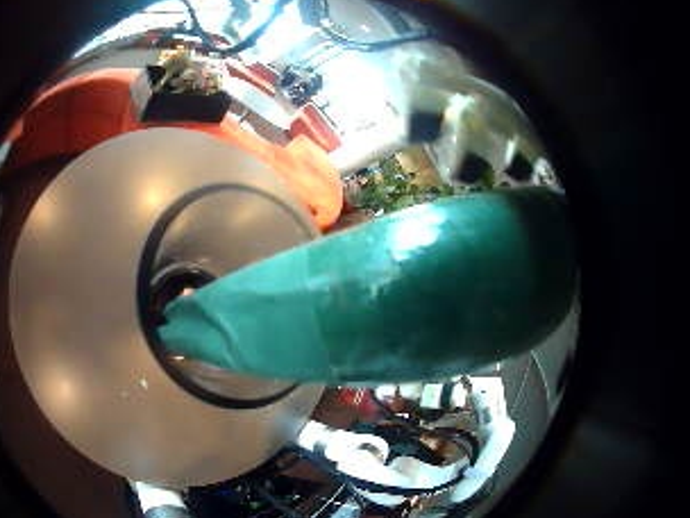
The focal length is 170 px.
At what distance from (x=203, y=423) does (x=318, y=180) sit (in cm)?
210.7

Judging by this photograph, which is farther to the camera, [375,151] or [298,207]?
[375,151]

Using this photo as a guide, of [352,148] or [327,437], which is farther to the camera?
[352,148]

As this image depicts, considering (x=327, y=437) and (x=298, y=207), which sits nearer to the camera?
(x=327, y=437)

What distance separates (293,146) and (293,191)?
194.8cm

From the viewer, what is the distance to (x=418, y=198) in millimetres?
2408

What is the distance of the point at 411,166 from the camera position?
196.10 inches

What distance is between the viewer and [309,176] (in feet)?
5.63

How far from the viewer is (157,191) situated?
0.608 ft

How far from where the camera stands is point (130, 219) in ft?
0.43

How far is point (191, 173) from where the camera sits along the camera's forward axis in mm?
264

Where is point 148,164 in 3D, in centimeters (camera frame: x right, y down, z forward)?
(-35.9, -22.9, 17.0)

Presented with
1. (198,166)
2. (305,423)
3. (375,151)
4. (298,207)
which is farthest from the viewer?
(375,151)

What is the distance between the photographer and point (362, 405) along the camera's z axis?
127.5 cm

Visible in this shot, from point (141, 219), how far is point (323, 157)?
8.653ft

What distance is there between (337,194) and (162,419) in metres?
2.45

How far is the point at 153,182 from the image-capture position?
0.584 feet

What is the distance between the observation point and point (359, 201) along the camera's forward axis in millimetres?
3359

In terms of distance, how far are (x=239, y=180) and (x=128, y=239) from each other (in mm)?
326

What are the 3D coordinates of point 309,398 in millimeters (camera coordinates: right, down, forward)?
(-70, 403, 390)

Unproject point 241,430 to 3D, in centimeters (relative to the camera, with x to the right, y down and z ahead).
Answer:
(-17.4, 34.9, 18.8)

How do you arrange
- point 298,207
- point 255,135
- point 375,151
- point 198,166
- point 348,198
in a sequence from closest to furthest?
point 198,166, point 298,207, point 255,135, point 375,151, point 348,198

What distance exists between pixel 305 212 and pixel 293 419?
0.69m
